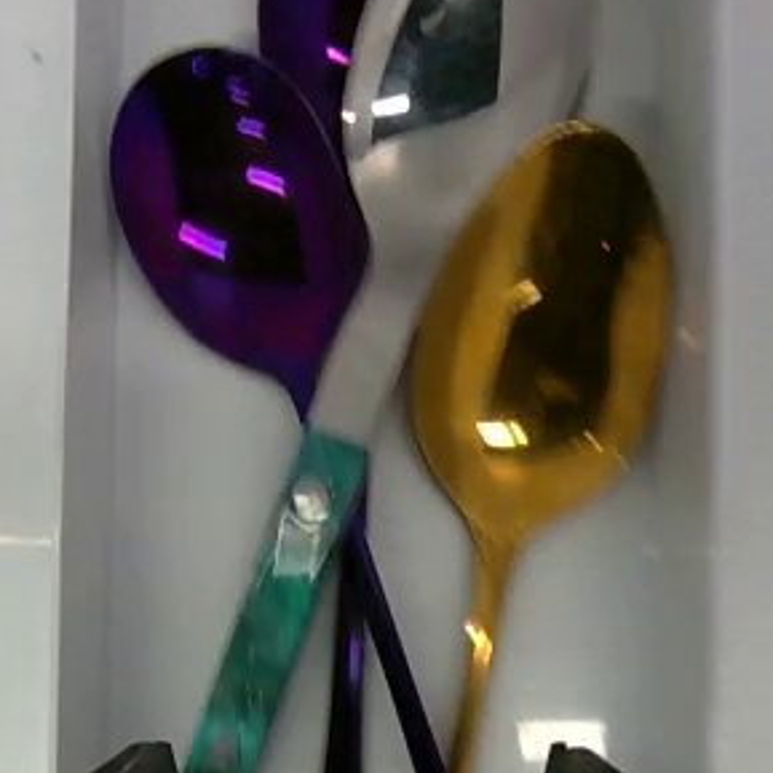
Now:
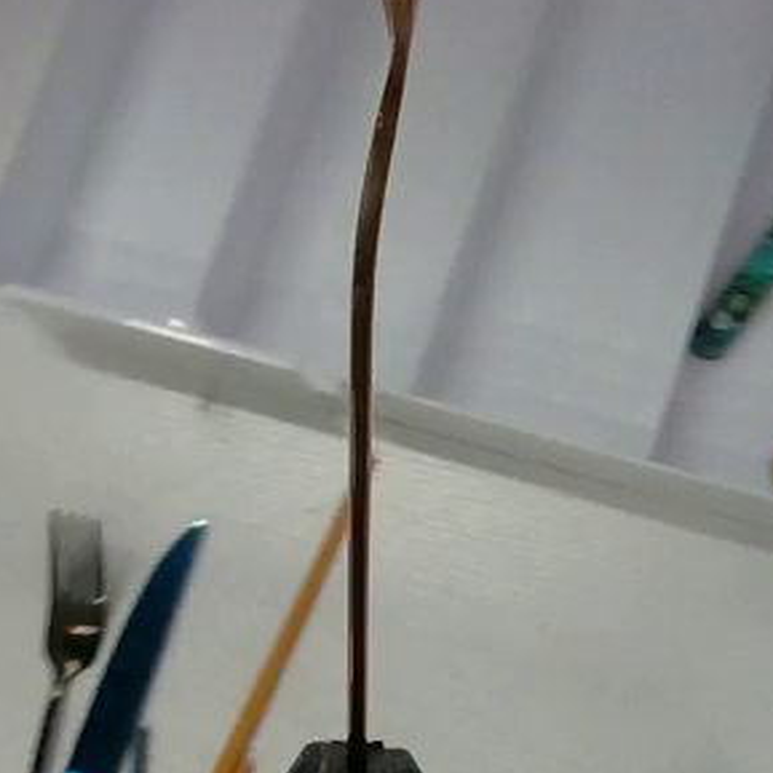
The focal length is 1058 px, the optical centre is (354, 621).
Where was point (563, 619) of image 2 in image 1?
out of view
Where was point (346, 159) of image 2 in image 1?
out of view
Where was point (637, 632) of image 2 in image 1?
out of view
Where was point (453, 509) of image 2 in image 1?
out of view
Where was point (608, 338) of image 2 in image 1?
out of view
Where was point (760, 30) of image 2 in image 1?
[58, 413]
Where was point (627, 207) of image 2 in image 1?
out of view
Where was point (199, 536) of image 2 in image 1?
out of view
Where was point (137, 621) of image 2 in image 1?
out of view
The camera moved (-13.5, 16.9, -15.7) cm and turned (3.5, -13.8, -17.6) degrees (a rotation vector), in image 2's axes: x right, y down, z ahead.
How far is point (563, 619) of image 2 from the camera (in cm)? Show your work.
In image 1: out of view, so can't triangulate
Estimated depth ~ 35.8 cm
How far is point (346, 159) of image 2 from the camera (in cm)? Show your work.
In image 1: out of view, so can't triangulate
Estimated depth ~ 38.9 cm
